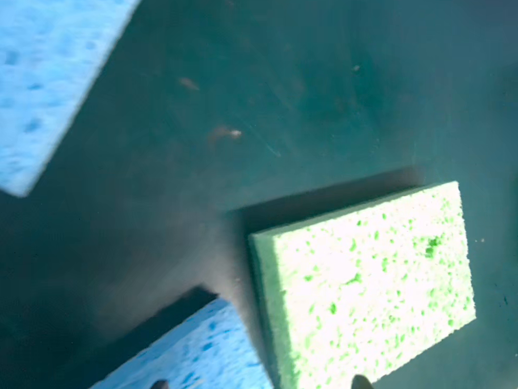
### If the goal is to get the green sponge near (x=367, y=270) nearer the photo's vertical midline, should I tap its left or right side?
Right

### After spinning the image a full circle, would the green sponge lie left or right of centre?
Right

